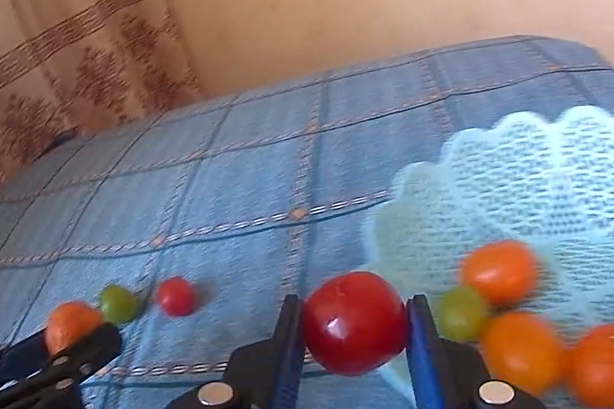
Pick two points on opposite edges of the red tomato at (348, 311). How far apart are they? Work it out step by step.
Real span ≈ 2.6 cm
Endpoints: (332, 279), (376, 367)
Apparent span = √((376 - 332)² + (367 - 279)²) = 98 px
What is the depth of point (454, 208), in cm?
25.9
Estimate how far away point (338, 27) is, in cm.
108.0
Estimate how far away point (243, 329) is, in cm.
26.2
